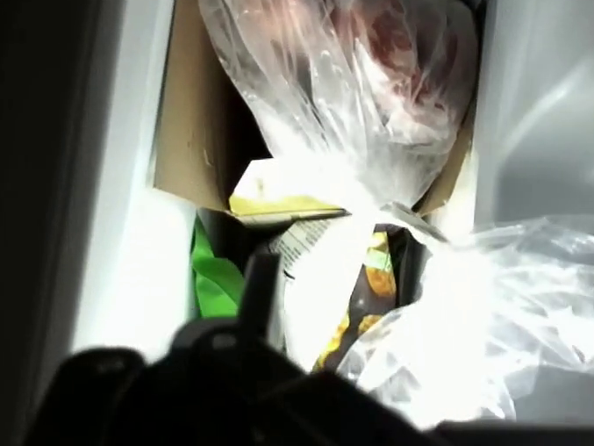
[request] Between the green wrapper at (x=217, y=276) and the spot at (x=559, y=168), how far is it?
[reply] approximately 209 mm
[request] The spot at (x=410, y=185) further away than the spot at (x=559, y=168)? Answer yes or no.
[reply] yes
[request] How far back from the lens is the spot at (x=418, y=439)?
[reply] approximately 83 mm
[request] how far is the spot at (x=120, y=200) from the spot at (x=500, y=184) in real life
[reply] approximately 164 mm
